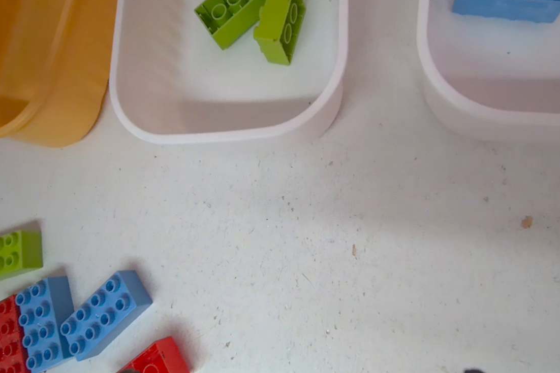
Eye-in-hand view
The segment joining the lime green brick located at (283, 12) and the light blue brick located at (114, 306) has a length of two hundred thirty-seven millimetres.
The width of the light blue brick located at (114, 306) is thirty-five millimetres.
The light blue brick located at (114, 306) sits two hundred fifty-four millimetres from the camera.
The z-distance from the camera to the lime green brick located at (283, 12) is two hundred forty-five millimetres.
